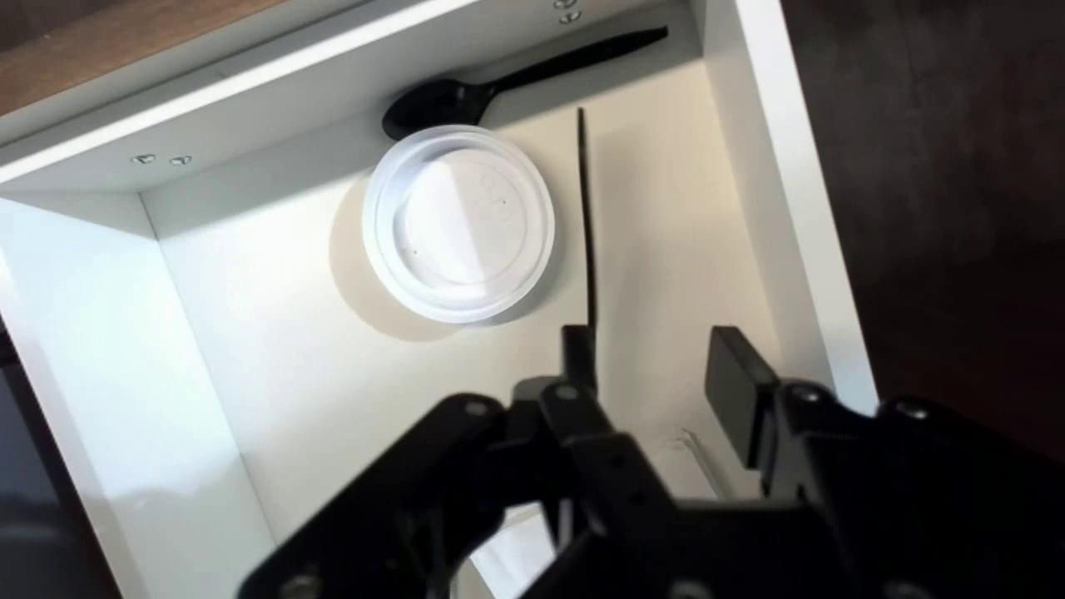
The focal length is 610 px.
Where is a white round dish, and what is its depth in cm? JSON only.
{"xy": [458, 225], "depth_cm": 29.8}
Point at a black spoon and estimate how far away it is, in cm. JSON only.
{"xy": [441, 104], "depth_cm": 28.4}
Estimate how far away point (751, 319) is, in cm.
29.2
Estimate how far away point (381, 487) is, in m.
0.096
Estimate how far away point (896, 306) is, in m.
0.888
